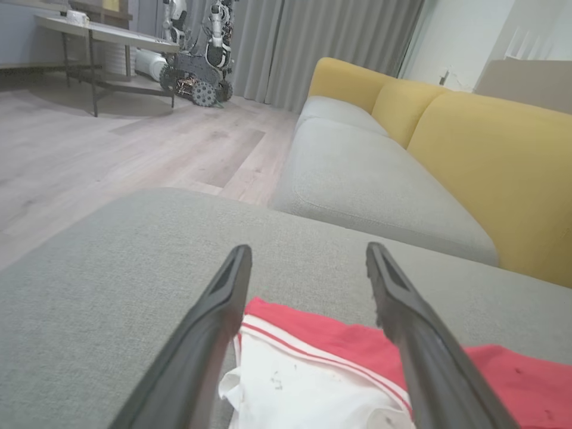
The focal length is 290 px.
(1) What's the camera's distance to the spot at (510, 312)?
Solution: Roughly 37.9 cm
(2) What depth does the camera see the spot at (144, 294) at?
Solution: Roughly 28.4 cm
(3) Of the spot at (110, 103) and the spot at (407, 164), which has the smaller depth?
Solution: The spot at (407, 164)
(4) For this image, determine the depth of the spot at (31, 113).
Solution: Roughly 158.3 cm
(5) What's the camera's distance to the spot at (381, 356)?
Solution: Roughly 24.4 cm
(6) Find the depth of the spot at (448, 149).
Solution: Roughly 114.6 cm
